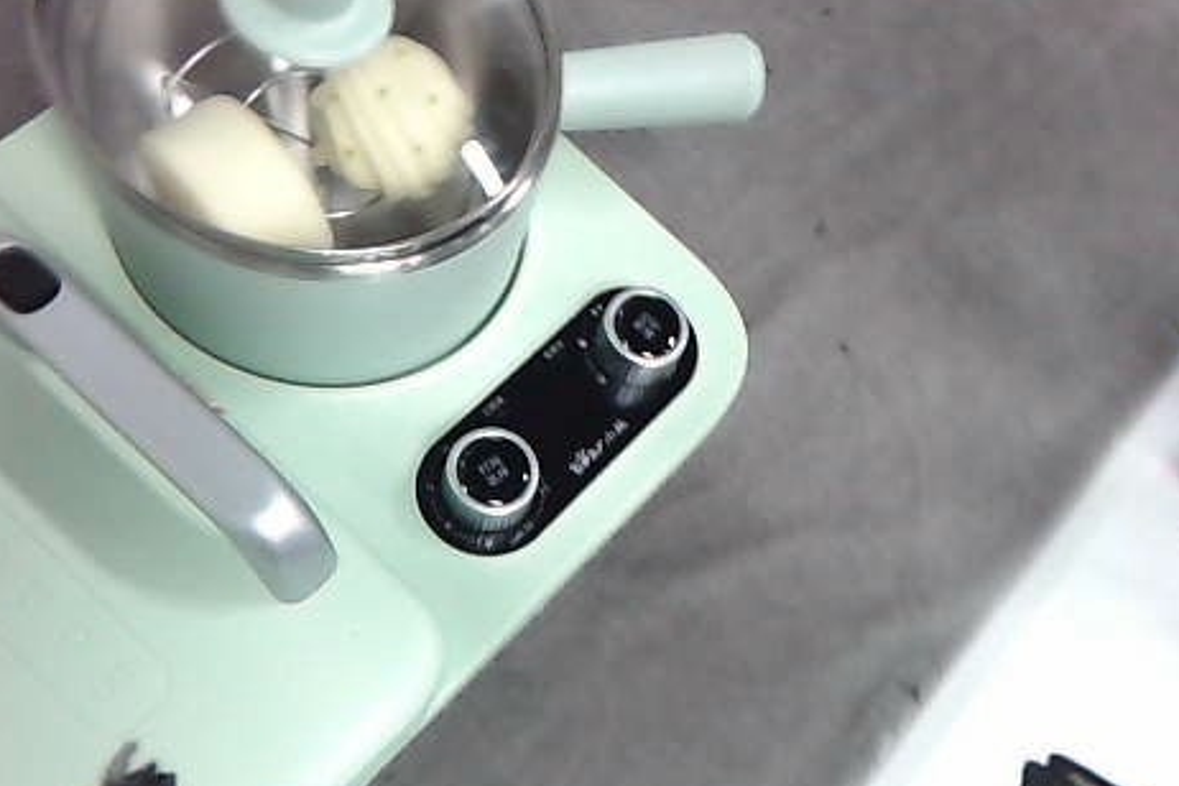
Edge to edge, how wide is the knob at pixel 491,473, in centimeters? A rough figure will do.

3 cm

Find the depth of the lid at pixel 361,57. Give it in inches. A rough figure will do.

13 in

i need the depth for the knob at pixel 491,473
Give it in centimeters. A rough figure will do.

40 cm

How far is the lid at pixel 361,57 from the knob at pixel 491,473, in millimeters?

139 mm

